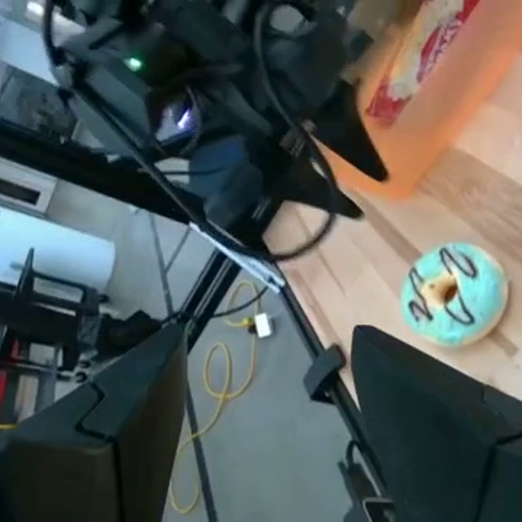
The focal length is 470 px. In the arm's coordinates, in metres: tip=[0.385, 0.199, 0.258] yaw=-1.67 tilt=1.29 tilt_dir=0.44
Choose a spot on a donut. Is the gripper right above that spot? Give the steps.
Donut: pixel (457, 295)
Spot straight below the gripper: right of the picture
Gap right in the picture ≈ -0.092 m
Gap up in the picture ≈ 0.134 m
Picture right, in the arm's axes = (cos(yaw), sin(yaw)) = (cos(-1.67), sin(-1.67)) = (-0.099, -0.995)
Picture up, in the arm's axes = (-sin(yaw), cos(yaw)) = (0.995, -0.099)
Move = gap right * picture right + gap up * picture up = -0.092 * (-0.099, -0.995) + 0.134 * (0.995, -0.099) = (0.142, 0.078) m
Goal = tip + move = (0.385, 0.199) + (0.142, 0.078) = (0.527, 0.277) m
Length of the move = sqrt(0.142^2 + 0.078^2) = 0.162 m
Lined up (within 0.02 m)? 0.162 >= 0.02, so no
